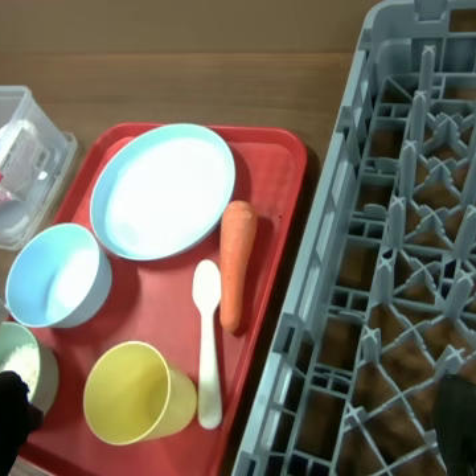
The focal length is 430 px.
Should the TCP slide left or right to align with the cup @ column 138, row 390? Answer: left
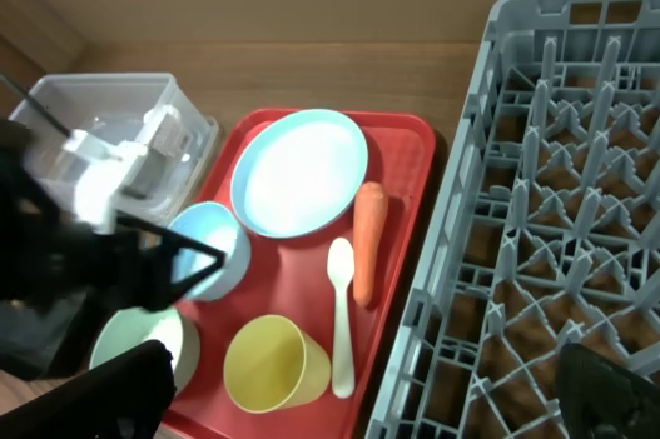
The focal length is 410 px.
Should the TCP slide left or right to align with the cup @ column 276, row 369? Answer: left
